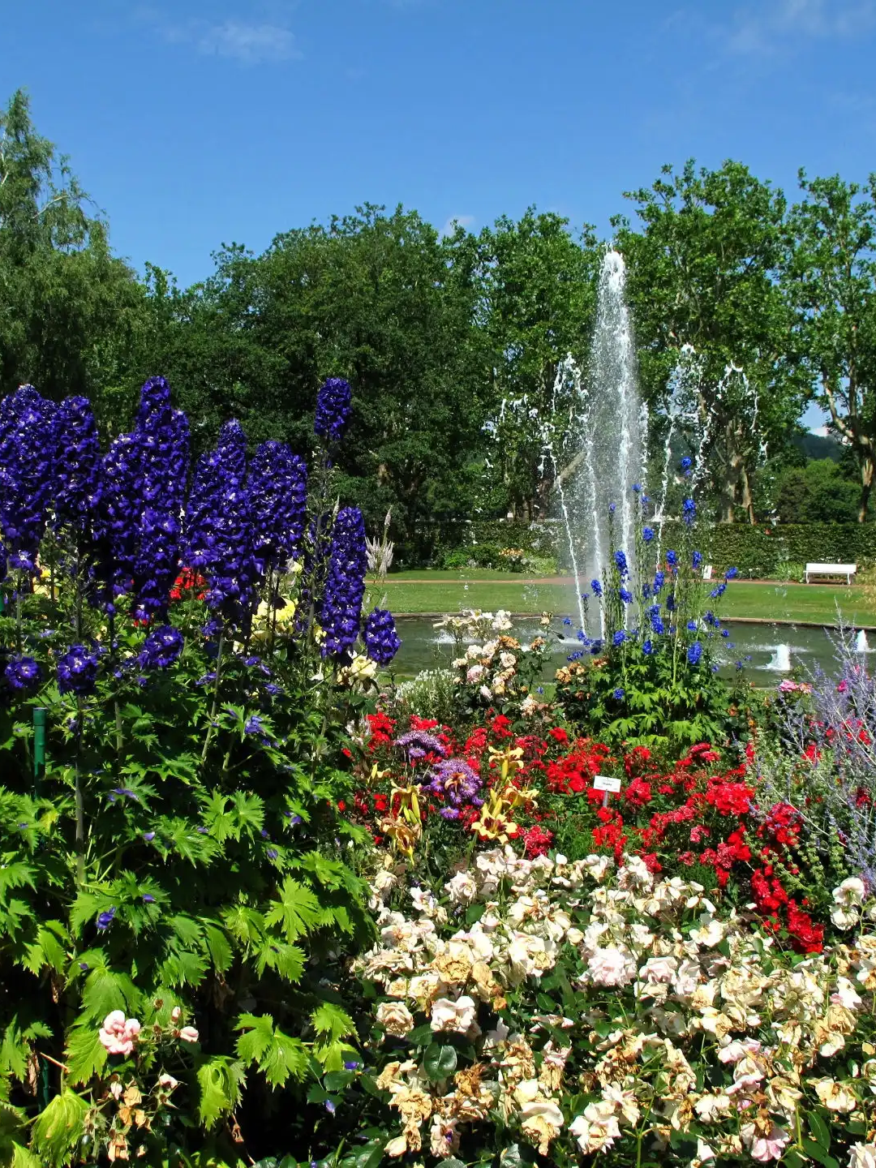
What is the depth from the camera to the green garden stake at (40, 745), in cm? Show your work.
Opposite edges: (40, 707), (38, 795)
True span across the line of sight ≈ 24.4 cm
Apparent span = √((40 − 38)² + (795 − 707)²) = 88 px
Focal length ≈ 1050 px
Distance = focal length × true span / apparent span = 1050 × 24.4 / 88 = 291.1 cm
